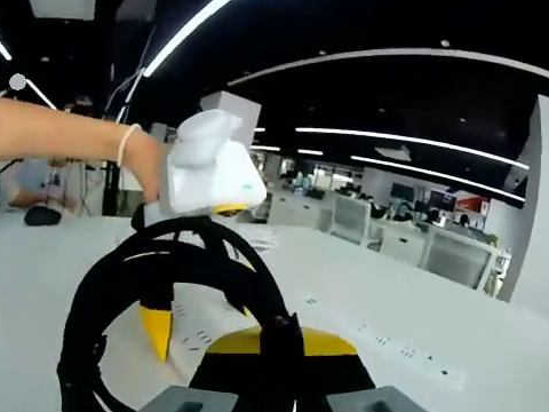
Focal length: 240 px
Q1. From point (368, 142), how far is point (246, 132)? [m] Number only.
A1. 2.63

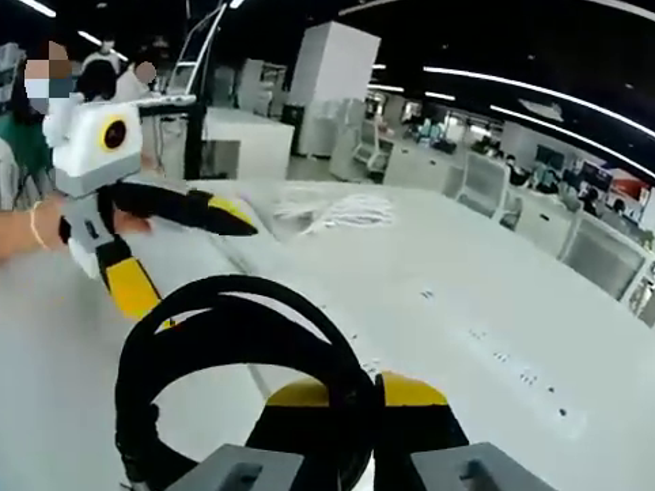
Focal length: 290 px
Q2. From point (536, 303), how far is point (420, 278)? [m] Number only.
A2. 0.22

